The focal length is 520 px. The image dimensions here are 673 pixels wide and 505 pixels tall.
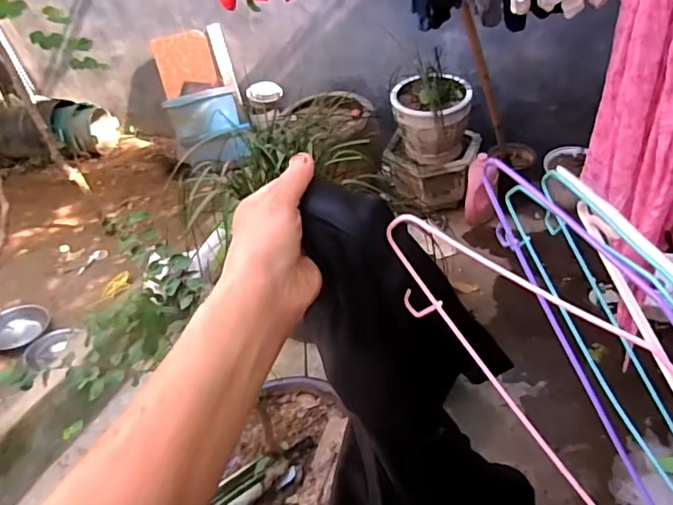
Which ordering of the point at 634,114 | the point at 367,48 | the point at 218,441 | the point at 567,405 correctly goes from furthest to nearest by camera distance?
1. the point at 367,48
2. the point at 567,405
3. the point at 634,114
4. the point at 218,441

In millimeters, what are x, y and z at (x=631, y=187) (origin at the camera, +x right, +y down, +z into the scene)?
(712, -158, 1154)

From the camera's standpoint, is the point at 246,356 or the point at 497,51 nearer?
the point at 246,356

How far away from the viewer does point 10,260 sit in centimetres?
249.3

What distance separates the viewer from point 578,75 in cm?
216.3

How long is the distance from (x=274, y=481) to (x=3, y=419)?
3.121 ft

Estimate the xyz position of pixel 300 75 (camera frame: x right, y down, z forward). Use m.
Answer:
(-0.166, -0.923, 2.706)

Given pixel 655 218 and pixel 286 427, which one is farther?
pixel 286 427

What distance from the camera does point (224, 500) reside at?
3.949 ft

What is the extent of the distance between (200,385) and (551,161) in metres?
2.36

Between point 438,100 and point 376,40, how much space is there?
544 mm

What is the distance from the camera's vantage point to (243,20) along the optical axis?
256.4 centimetres

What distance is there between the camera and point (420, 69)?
7.202 feet

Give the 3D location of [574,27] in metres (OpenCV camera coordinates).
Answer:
(0.982, -0.927, 1.979)

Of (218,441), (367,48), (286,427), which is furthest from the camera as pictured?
(367,48)

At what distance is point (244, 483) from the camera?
1231 mm

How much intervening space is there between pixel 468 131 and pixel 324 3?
36.12 inches

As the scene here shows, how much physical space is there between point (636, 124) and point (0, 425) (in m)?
1.92

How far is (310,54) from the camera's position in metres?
2.62

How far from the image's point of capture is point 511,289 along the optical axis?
1.83 m

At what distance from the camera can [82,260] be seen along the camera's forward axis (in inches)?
96.94

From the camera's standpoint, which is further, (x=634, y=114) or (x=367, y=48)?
(x=367, y=48)

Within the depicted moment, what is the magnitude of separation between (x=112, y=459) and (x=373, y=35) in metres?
2.46
